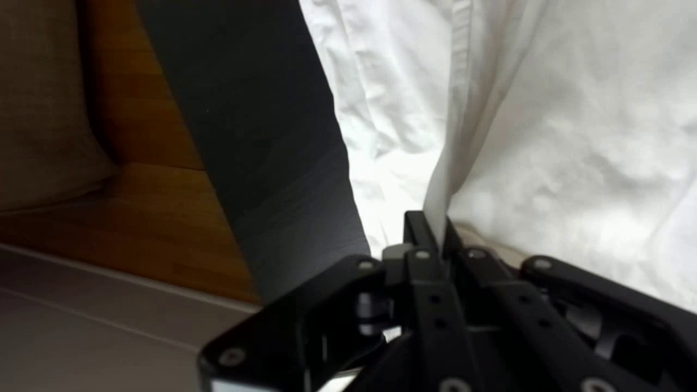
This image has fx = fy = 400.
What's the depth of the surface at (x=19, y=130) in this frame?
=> approx. 87.5cm
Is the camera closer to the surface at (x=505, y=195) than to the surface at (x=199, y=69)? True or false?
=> true
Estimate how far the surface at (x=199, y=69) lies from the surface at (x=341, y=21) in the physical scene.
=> approx. 13.6cm
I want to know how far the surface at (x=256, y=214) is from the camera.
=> approx. 35.1cm
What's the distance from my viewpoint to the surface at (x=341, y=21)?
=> approx. 27.0cm
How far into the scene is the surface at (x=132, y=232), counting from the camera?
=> approx. 110.6cm
